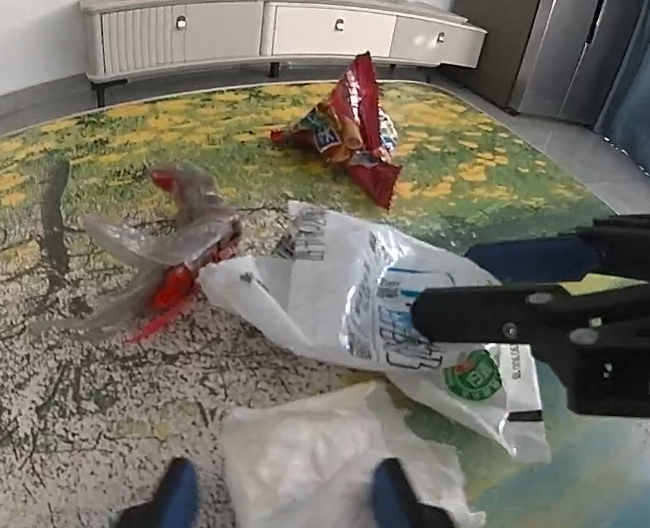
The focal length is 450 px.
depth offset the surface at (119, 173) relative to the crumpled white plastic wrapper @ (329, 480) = 0.13 m.
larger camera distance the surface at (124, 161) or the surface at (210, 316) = The surface at (124, 161).
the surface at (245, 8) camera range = 1.40 m.
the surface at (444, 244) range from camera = 0.22 m.
